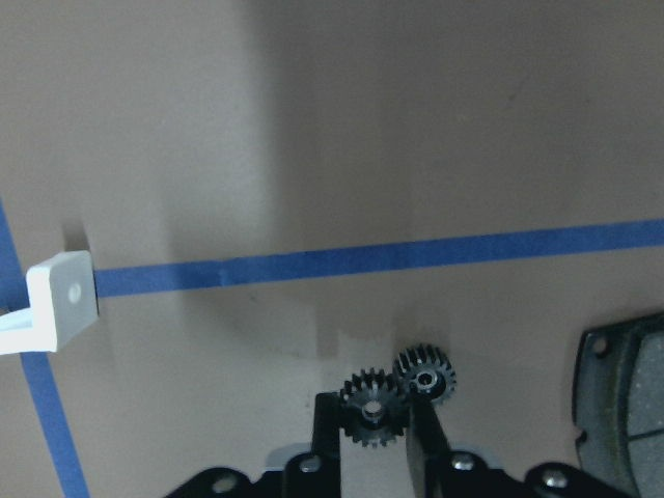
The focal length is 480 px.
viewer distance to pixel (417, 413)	14.2 centimetres
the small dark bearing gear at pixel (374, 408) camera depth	15.5 centimetres
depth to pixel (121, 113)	14.9 centimetres
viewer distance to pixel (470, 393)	18.5 centimetres
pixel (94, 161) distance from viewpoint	15.3 centimetres
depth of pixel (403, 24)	14.5 centimetres
